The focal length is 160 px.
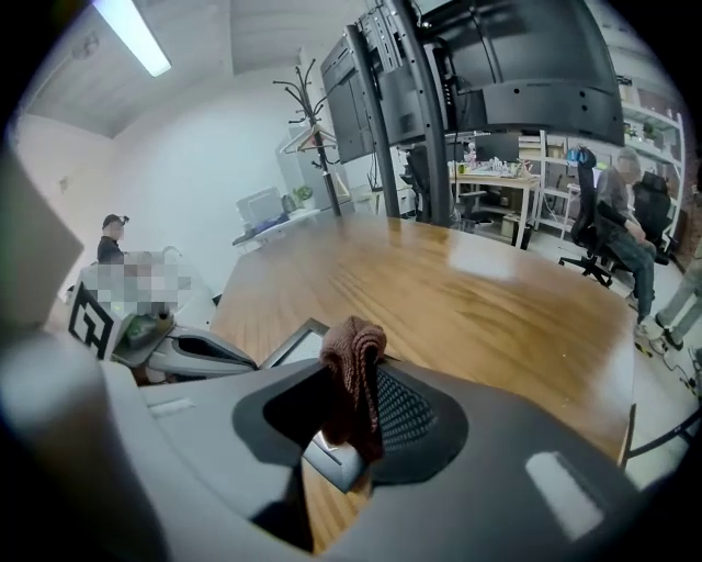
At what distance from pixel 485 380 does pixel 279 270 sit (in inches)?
17.77

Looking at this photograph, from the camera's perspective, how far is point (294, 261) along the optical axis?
0.44 metres

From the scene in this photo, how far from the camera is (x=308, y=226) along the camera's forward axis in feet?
2.57

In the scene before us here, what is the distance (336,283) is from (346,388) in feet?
0.70

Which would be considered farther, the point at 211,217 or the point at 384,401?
the point at 211,217

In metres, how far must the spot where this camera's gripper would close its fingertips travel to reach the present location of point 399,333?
0.10

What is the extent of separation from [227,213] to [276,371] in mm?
2324

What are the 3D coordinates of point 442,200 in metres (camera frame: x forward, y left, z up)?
(0.385, -0.244, 0.214)

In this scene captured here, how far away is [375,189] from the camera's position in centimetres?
183.4

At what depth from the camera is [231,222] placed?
1.72 metres

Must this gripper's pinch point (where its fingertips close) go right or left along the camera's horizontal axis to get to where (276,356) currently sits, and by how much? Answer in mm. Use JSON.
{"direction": "left", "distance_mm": 82}

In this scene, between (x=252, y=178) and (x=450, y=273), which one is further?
(x=252, y=178)

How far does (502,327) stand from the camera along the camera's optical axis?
14.1 centimetres

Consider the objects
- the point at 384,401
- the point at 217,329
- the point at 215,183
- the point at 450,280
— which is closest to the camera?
the point at 384,401

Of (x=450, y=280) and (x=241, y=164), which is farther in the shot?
(x=241, y=164)

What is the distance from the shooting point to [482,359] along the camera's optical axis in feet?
0.41

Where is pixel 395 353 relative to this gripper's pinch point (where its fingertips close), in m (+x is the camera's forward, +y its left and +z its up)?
(0.053, -0.052, -0.023)

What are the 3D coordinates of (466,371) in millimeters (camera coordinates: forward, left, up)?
(122, -105, -84)

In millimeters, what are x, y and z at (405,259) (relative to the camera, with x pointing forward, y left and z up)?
(306, -103, 39)

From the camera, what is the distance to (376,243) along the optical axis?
402 millimetres

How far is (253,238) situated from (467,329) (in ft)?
3.62

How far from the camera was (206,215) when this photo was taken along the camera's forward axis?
5.043 feet

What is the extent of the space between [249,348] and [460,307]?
0.955 feet

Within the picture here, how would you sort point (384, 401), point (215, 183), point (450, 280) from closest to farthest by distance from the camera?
point (384, 401) < point (450, 280) < point (215, 183)

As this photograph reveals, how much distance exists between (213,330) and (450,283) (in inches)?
16.78

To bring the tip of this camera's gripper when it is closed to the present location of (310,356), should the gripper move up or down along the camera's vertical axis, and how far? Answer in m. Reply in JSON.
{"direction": "down", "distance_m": 0.030}

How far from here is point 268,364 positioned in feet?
0.55
